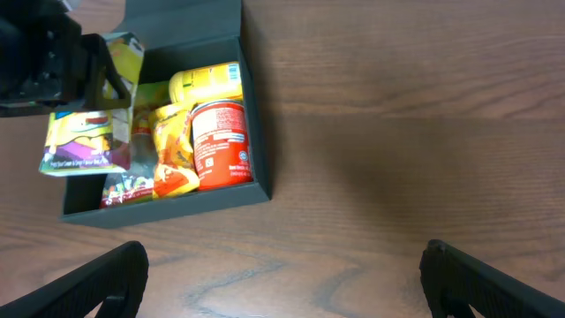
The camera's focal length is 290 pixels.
the packet seen at x=88, y=132 lateral side = left
range to the packet seen at x=88, y=132 (millimeters) = 264
